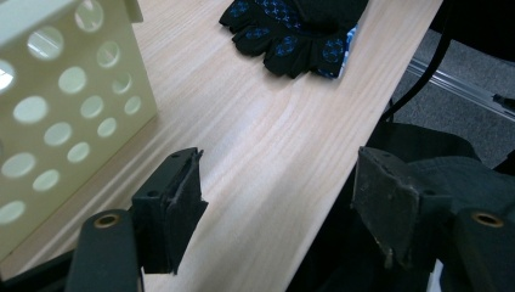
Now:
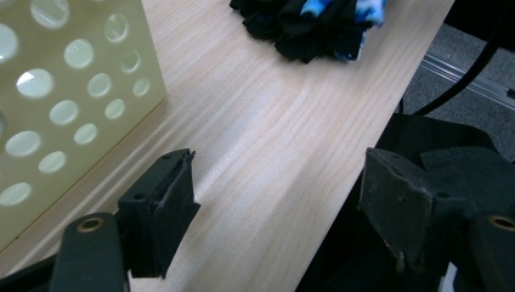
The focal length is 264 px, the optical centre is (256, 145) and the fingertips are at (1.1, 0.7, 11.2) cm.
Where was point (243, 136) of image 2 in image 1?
[231, 151]
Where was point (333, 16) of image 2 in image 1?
[316, 36]
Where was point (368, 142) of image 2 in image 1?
[351, 155]
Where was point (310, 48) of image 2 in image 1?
[296, 64]
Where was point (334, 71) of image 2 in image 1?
[319, 86]
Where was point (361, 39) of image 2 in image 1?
[343, 59]
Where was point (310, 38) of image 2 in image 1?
[296, 55]
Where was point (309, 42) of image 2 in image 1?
[295, 59]
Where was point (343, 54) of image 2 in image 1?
[325, 71]
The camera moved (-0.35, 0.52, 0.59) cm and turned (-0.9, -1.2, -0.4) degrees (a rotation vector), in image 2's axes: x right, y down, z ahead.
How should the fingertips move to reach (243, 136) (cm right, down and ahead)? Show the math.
Same point in image 1: (231, 151)
Lens distortion: small
With the camera's turn undone = (231, 151) rotated by (0.9, 1.2, 0.4) degrees = (237, 147)
Shift in y = 147 − 136 = 11 px
Pixels from centre = 147 − 145 = 2 px
Depth = (focal length × move down − pixels from centre × move ahead) ÷ shift = (264 × 0.52 − 2 × 0.59) ÷ 11 = (137.28 − 1.18) ÷ 11 = 136.1 ÷ 11 = 12.4 cm
Right of the camera = (x − centre x) × depth ÷ focal length = (243 − 256) × 12.4 ÷ 264 = -0.6 cm
Down from the camera = (y − centre y) × depth ÷ focal length = (136 − 145) × 12.4 ÷ 264 = -0.4 cm
From the fingertips = (right, down, depth) − fingertips = (-0.6, -0.4, 12.4) − (1.1, 0.7, 11.2) = (-1.7, -1.1, 1.2) cm
Between the fingers? maybe
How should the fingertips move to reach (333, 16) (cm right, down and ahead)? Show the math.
Same point in image 1: (316, 36)
Lens distortion: small
With the camera's turn undone = (316, 36) rotated by (0.9, 1.2, 0.4) degrees = (323, 31)
Shift in y = 31 − 16 = 15 px
Pixels from centre = 31 − 145 = -114 px
Depth = (focal length × move down − pixels from centre × move ahead) ÷ shift = (264 × 0.52 − (-114) × 0.59) ÷ 15 = (137.28 − (-67.26)) ÷ 15 = 204.54 ÷ 15 = 13.6 cm
Right of the camera = (x − centre x) × depth ÷ focal length = (333 − 256) × 13.6 ÷ 264 = 4.0 cm
Down from the camera = (y − centre y) × depth ÷ focal length = (16 − 145) × 13.6 ÷ 264 = -6.6 cm
From the fingertips = (right, down, depth) − fingertips = (4.0, -6.6, 13.6) − (1.1, 0.7, 11.2) = (2.9, -7.3, 2.4) cm
Between the fingers? no
